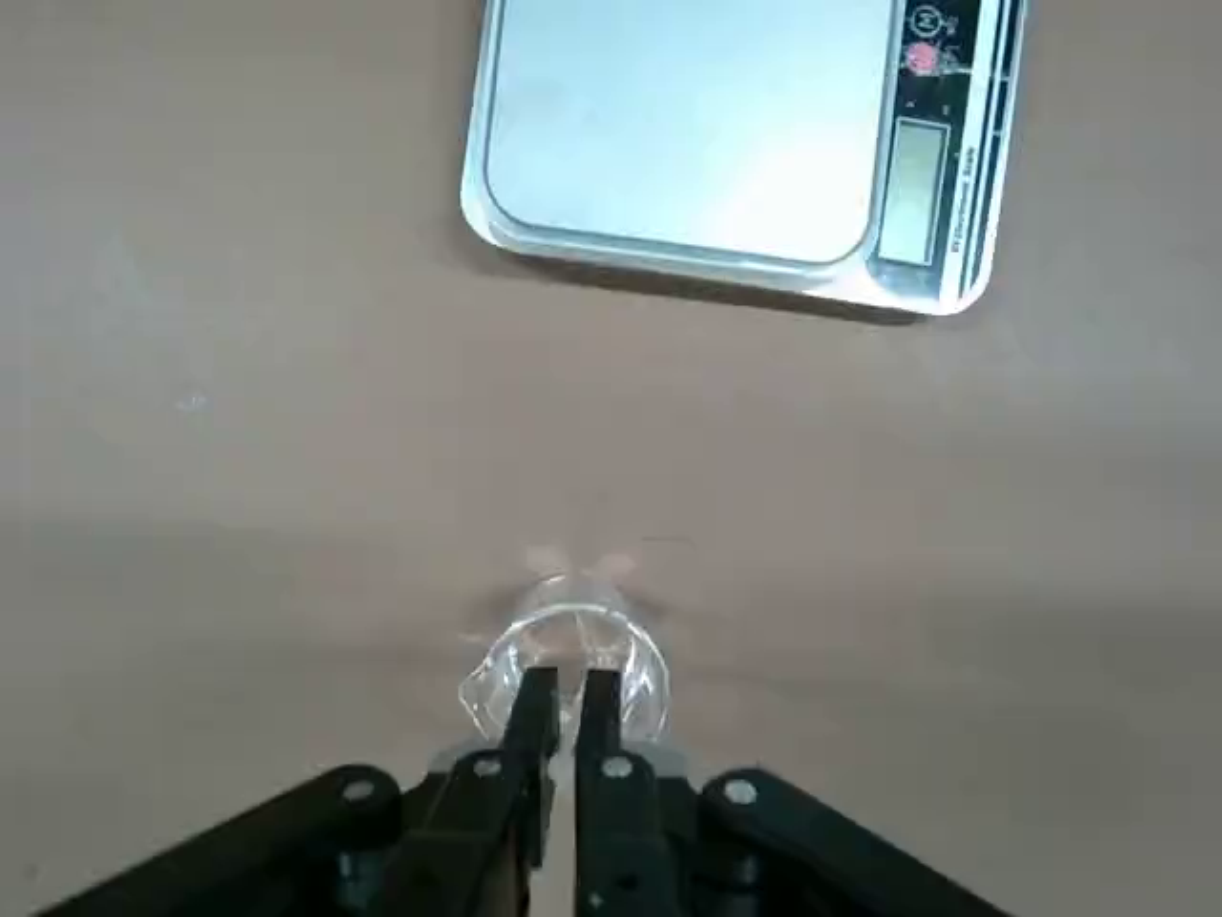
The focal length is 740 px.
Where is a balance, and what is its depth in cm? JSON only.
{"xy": [734, 142], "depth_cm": 26.1}
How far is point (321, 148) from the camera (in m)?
0.287
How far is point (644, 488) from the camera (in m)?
0.298
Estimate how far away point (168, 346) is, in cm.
28.5
